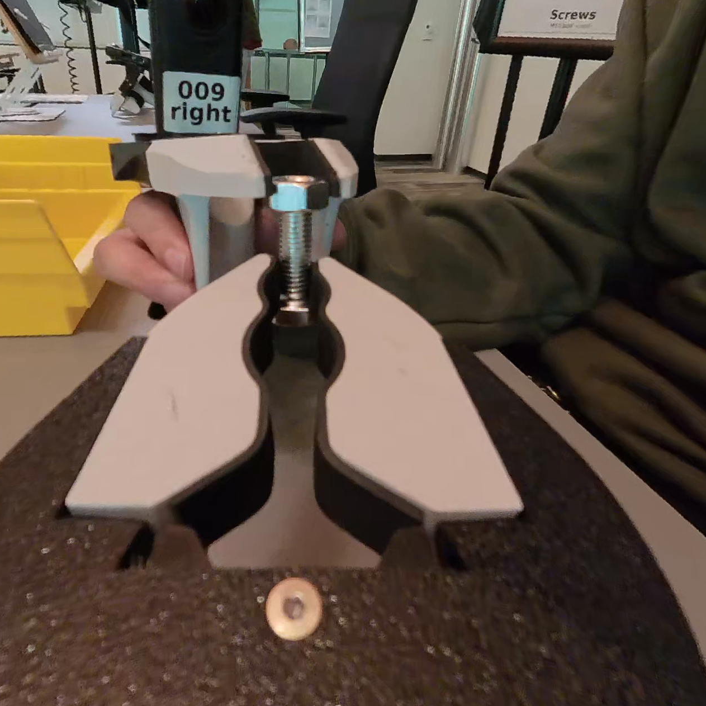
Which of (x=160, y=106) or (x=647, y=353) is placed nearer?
(x=160, y=106)

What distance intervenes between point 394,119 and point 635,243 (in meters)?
4.126

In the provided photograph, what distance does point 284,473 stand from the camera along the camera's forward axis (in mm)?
231

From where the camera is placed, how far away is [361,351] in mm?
92

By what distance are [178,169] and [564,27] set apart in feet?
2.432

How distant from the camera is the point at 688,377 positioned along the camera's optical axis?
0.304 metres

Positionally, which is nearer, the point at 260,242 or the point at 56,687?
the point at 56,687

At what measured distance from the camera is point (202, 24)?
0.189 metres

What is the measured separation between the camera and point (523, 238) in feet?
1.035

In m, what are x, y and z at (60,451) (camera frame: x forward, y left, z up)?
(0.067, 0.046, -0.015)

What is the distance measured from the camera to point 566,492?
2.85 inches

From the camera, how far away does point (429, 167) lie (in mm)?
4124

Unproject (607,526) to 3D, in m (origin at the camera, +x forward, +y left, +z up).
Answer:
(0.069, -0.033, -0.023)

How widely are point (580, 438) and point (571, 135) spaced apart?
7.96 inches

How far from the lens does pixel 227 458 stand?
70 mm

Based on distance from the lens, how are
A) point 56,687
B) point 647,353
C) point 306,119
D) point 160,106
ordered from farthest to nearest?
point 306,119
point 647,353
point 160,106
point 56,687

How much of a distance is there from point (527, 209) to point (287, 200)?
0.853 ft
